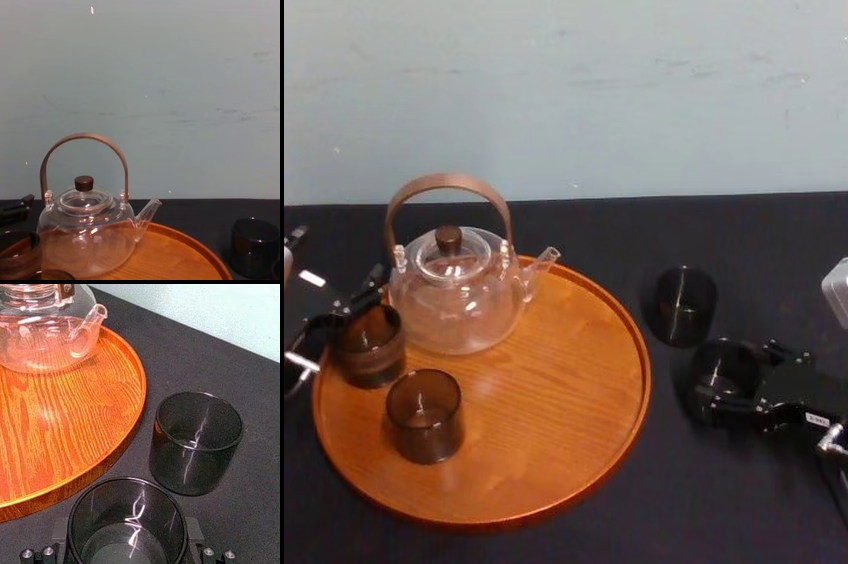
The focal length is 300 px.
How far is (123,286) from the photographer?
0.52 m

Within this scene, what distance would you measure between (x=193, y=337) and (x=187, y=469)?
0.26 m

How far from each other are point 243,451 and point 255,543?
9.0cm

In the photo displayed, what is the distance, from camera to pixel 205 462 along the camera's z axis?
219mm

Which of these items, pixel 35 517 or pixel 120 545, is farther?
pixel 35 517

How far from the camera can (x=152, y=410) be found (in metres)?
0.32

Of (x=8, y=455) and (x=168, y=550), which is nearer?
(x=168, y=550)

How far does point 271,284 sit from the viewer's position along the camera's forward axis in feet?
1.21

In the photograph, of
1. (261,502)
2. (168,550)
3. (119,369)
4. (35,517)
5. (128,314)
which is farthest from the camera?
(128,314)

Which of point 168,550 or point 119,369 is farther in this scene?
point 119,369

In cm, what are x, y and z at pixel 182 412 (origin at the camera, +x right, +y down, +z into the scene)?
(3.7, -0.9, 26.9)

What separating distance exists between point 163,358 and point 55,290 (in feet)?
0.51

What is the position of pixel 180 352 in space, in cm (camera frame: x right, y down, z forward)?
(5.2, -9.4, 40.7)

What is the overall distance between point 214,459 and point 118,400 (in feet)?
0.47

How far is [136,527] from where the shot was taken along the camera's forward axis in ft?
0.67

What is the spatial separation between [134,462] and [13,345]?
0.19 m

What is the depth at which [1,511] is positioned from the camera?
0.685 feet

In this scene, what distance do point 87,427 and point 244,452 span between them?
0.15m

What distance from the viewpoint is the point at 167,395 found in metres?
0.34

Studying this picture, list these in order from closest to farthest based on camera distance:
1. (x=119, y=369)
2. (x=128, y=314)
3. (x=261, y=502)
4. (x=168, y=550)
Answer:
(x=168, y=550), (x=261, y=502), (x=119, y=369), (x=128, y=314)

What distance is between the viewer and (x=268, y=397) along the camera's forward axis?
0.35 m

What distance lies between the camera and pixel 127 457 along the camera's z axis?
0.899ft

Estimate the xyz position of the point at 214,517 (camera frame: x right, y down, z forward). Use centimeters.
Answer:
(5.8, 7.3, 23.6)
